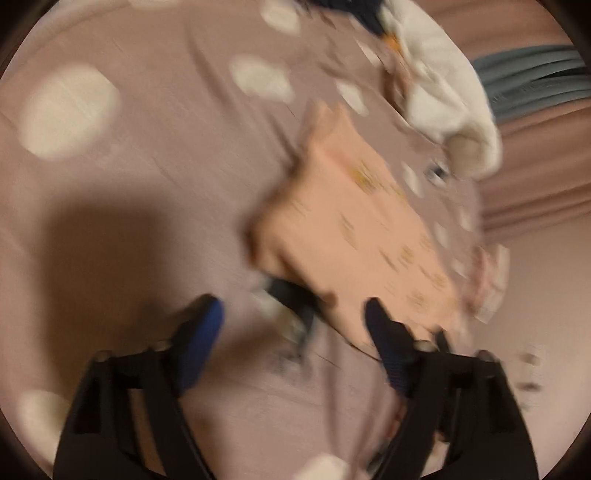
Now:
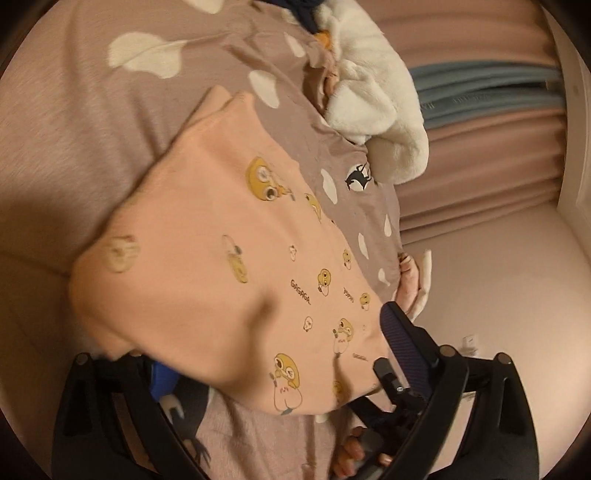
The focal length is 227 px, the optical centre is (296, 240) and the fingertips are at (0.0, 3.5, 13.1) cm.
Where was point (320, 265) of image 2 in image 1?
[404, 244]
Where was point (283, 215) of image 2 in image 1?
[379, 203]
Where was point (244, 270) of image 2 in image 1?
[355, 240]
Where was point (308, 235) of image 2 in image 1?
[397, 220]
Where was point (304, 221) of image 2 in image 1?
[394, 209]
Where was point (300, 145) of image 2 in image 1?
[387, 145]
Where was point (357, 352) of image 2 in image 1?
[432, 325]
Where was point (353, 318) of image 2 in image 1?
[429, 296]
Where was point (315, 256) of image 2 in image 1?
[401, 237]
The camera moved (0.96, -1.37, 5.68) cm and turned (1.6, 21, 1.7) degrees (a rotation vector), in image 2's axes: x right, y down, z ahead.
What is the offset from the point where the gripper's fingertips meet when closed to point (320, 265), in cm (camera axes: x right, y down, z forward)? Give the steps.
Match in image 1: (404, 244)
Lens distortion: small
With the camera's turn undone = (404, 244) rotated by (-1.6, -21, -1.7) degrees = (314, 248)
Disparity in y = 248 - 265 = -17 px
Pixels from centre = 248 - 240 = 8 px
Depth = (focal length * move down - pixels from centre * move ahead) / disparity = (227 * (-1.37) - 8 * 5.68) / (-17) = (-310.99 - 45.44) / (-17) = -356.43 / (-17) = 21.0 cm
Right of the camera = (x - centre x) * depth / focal length = (320 - 296) * 21.0 / 227 = 2.2 cm
Down from the camera = (y - centre y) * depth / focal length = (265 - 240) * 21.0 / 227 = 2.3 cm
From the fingertips = (right, down, depth) - fingertips = (2.2, 2.3, 21.0) - (0.0, 3.5, 13.1) = (2.2, -1.2, 7.9) cm
If I closed now, would that point be between the fingertips? no
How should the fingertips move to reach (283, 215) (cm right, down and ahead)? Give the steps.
Match in image 1: (379, 203)
Lens distortion: small
With the camera's turn undone = (379, 203) rotated by (-1.6, -21, -1.7) degrees = (291, 210)
Disparity in x = 291 - 283 = 8 px, too small to triangulate
Estimated depth ≈ 16.9 cm
Right of the camera = (x - centre x) * depth / focal length = (283 - 296) * 16.9 / 227 = -1.0 cm
Down from the camera = (y - centre y) * depth / focal length = (215 - 240) * 16.9 / 227 = -1.9 cm
From the fingertips = (right, down, depth) - fingertips = (-1.0, -1.9, 16.9) - (0.0, 3.5, 13.1) = (-1.0, -5.4, 3.8) cm
If I closed now, would that point be between the fingertips? no
